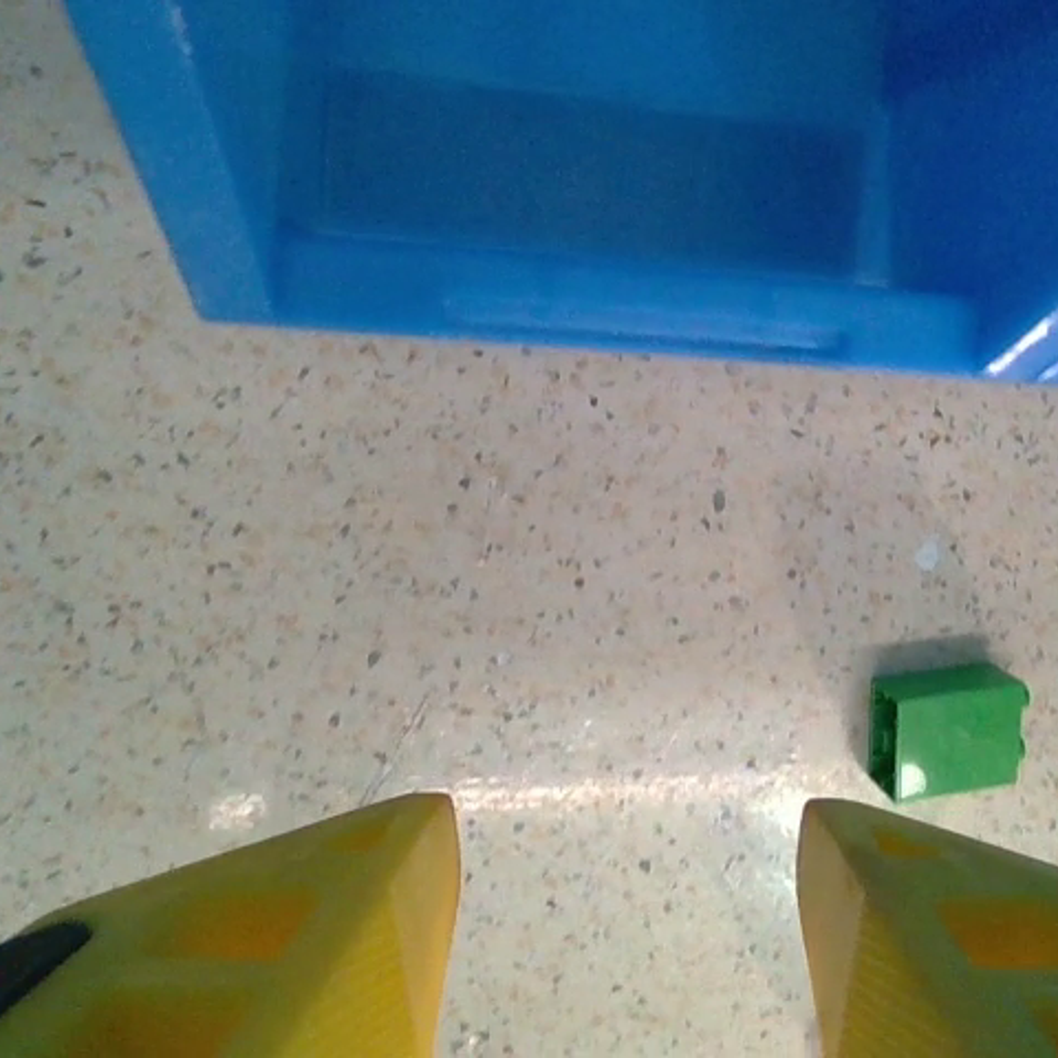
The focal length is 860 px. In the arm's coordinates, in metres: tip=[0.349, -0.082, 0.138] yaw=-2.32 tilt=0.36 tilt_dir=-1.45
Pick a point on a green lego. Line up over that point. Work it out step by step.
Green lego: pixel (946, 726)
Spot straight below the gripper: (509, 568)
Offset right in the picture ~ 0.116 m
Offset up in the picture ~ -0.048 m
Picture right, in the arm's axes = (cos(yaw), sin(yaw)) = (cos(-2.32), sin(-2.32)) = (-0.681, -0.732)
Picture up, in the arm's axes = (-sin(yaw), cos(yaw)) = (0.732, -0.681)
Move = offset right * picture right + offset up * picture up = 0.116 * (-0.681, -0.732) + (-0.048) * (0.732, -0.681) = (-0.114, -0.052) m
Target = tip + move = (0.349, -0.082) + (-0.114, -0.052) = (0.235, -0.134) m
Distance to move = sqrt((-0.114)**2 + (-0.052)**2) = 0.125 m
Already lined up (within 0.02 m)? 0.125 >= 0.02, so no
